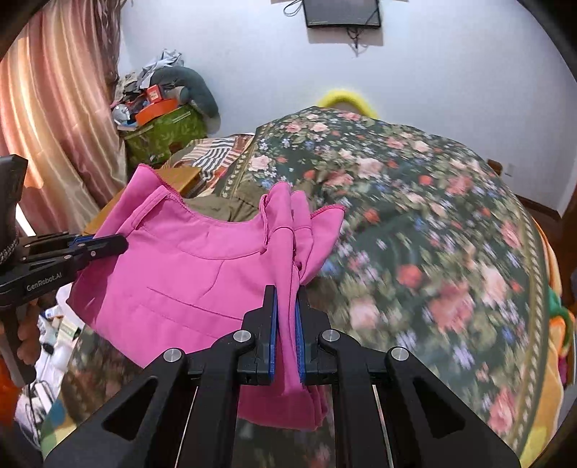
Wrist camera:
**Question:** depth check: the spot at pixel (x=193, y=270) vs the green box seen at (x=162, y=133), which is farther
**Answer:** Looking at the spot at pixel (x=193, y=270) and the green box seen at (x=162, y=133), the one further back is the green box seen at (x=162, y=133).

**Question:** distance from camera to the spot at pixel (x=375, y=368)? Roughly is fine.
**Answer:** From where the picture was taken, the spot at pixel (x=375, y=368) is about 6 centimetres away.

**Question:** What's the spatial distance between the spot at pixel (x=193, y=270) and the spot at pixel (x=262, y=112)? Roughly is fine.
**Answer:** A straight line from the spot at pixel (x=193, y=270) to the spot at pixel (x=262, y=112) would be 144 centimetres long.

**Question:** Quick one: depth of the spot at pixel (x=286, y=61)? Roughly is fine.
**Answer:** From the lens, the spot at pixel (x=286, y=61) is about 101 centimetres away.

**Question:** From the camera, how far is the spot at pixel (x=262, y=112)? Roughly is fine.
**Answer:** From the viewpoint of this photo, the spot at pixel (x=262, y=112) is 131 centimetres away.

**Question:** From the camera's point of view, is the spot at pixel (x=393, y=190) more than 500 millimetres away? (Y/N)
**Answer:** N.

